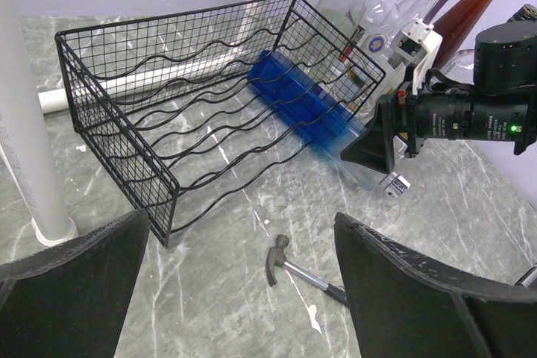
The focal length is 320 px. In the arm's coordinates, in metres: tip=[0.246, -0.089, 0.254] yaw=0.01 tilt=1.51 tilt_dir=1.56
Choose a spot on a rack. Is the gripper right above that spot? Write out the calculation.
Rack: pixel (187, 133)
Going straight down, the gripper lands at: (175, 325)
Offset right in the picture ~ -0.021 m, after correcting for the viewing angle (in raw pixels, the point is right of the landing spot)
Offset up in the picture ~ 0.262 m
Picture right, in the arm's axes = (cos(yaw), sin(yaw)) = (cos(0.01), sin(0.01)) = (1.000, 0.010)
Picture up, in the arm's axes = (-sin(yaw), cos(yaw)) = (-0.010, 1.000)
Move = offset right * picture right + offset up * picture up = -0.021 * (1.000, 0.010) + 0.262 * (-0.010, 1.000) = (-0.024, 0.262) m
Target = tip + move = (0.246, -0.089) + (-0.024, 0.262) = (0.222, 0.173) m
Distance to move = sqrt((-0.024)**2 + 0.262**2) = 0.263 m
Lined up (within 0.02 m)? 0.263 >= 0.02, so no
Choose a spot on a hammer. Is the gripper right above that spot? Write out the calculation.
Hammer: pixel (277, 260)
Going straight down, the gripper lands at: (175, 325)
Offset right in the picture ~ 0.112 m
Offset up in the picture ~ 0.082 m
Picture right, in the arm's axes = (cos(yaw), sin(yaw)) = (cos(0.01), sin(0.01)) = (1.000, 0.010)
Picture up, in the arm's axes = (-sin(yaw), cos(yaw)) = (-0.010, 1.000)
Move = offset right * picture right + offset up * picture up = 0.112 * (1.000, 0.010) + 0.082 * (-0.010, 1.000) = (0.111, 0.083) m
Target = tip + move = (0.246, -0.089) + (0.111, 0.083) = (0.357, -0.006) m
Distance to move = sqrt(0.111**2 + 0.083**2) = 0.139 m
Lined up (within 0.02 m)? 0.139 >= 0.02, so no
